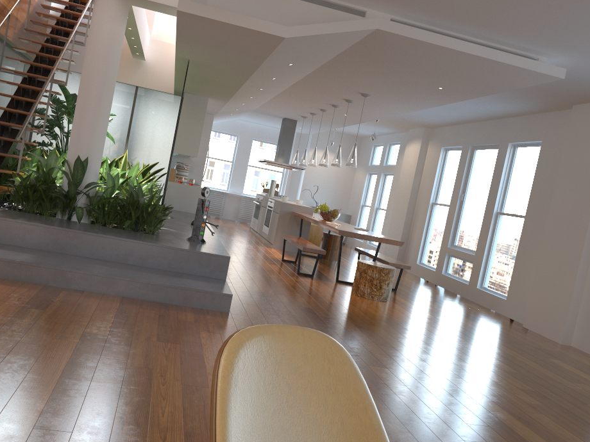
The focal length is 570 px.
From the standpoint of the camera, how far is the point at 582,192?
6.39 m

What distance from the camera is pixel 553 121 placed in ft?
24.0

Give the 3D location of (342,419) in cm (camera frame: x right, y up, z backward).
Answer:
(12, -50, -143)

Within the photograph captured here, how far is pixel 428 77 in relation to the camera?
6.07 m

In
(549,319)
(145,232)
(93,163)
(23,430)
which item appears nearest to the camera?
(23,430)

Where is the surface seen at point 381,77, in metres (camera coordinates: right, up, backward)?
(0.98, 1.63, -6.50)

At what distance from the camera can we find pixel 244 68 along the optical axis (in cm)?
619

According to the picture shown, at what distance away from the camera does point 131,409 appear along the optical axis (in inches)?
97.3

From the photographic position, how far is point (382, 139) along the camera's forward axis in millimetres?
13136

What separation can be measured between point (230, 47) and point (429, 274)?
5865 millimetres

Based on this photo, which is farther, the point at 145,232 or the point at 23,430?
the point at 145,232

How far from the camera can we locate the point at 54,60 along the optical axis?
7.54 meters

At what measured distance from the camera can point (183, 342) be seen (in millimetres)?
3576

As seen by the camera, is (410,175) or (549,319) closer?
(549,319)

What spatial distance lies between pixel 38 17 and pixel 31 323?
22.1ft

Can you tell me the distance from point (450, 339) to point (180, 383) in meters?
3.18

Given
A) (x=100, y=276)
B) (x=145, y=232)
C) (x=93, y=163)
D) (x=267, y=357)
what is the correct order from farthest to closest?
(x=145, y=232), (x=93, y=163), (x=100, y=276), (x=267, y=357)

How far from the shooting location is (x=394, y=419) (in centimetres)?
301

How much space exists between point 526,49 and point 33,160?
17.6 feet

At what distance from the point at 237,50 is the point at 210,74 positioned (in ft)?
5.50

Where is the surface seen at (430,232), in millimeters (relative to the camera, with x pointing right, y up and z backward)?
(2407, -199, -10162)

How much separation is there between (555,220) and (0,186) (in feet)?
20.1

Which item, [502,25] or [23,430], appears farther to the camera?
[502,25]
